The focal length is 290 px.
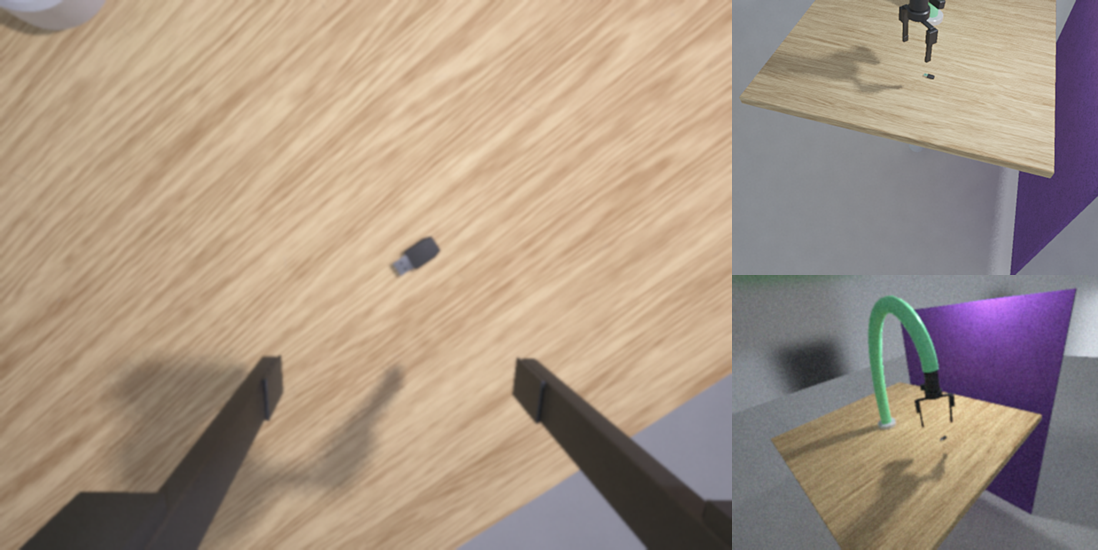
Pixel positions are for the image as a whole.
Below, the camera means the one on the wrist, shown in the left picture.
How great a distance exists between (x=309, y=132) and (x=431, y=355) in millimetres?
196

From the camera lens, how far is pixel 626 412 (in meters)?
0.248

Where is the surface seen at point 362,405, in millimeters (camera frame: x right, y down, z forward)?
(-3, 112, 245)

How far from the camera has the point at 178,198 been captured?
213 mm

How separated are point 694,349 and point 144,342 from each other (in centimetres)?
45.5

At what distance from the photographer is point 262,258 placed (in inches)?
8.72

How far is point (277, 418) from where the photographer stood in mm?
247

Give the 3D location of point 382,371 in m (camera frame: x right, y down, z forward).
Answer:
(0.014, 0.081, 0.240)

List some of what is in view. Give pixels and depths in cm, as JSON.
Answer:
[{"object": "plug", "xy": [416, 256], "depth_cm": 21.4}]

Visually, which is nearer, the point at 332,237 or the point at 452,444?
the point at 332,237

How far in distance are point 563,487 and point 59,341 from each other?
172.8 centimetres

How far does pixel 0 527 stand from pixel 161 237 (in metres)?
0.325

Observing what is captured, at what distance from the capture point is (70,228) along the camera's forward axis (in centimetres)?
21.6

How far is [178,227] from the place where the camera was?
217 millimetres

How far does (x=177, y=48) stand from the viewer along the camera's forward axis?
195 mm

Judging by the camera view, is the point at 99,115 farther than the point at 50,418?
No

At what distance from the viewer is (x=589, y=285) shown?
0.227 metres
